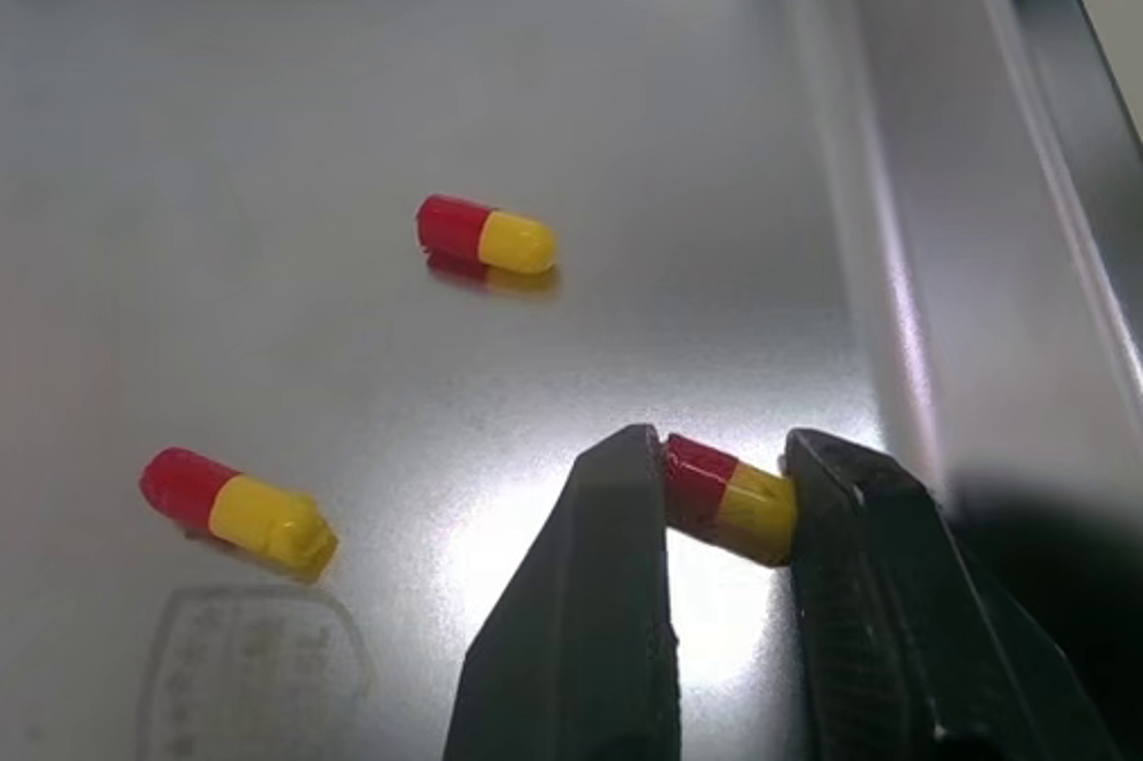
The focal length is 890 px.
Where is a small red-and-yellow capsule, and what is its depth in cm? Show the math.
Pixel: (272, 522)
Endpoints: (144, 469), (334, 548)
Span in the image = √((334 - 144)² + (548 - 469)²) = 206 px
Real span ≈ 2.2 cm
Depth = focal length · real span / span in the image = 890 · 2.2 / 206 = 9.5 cm
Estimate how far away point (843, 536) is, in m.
0.07
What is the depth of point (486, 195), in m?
0.12
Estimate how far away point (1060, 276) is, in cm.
8.9
